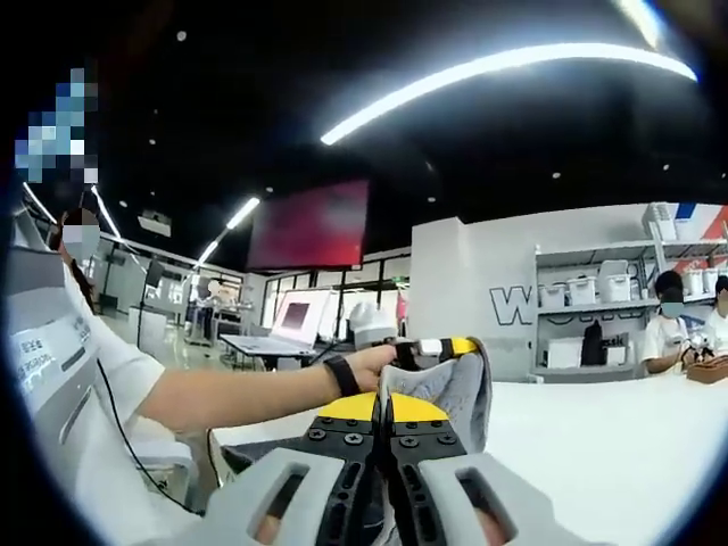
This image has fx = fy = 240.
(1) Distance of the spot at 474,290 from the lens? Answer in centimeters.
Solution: 289.5
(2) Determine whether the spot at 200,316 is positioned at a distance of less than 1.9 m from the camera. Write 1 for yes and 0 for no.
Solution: 0
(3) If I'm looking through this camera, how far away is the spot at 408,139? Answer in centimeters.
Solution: 208.4
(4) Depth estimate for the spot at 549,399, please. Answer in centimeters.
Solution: 61.0
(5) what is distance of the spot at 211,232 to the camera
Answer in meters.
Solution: 4.203
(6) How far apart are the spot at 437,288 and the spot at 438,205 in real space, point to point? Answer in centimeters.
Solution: 111.2
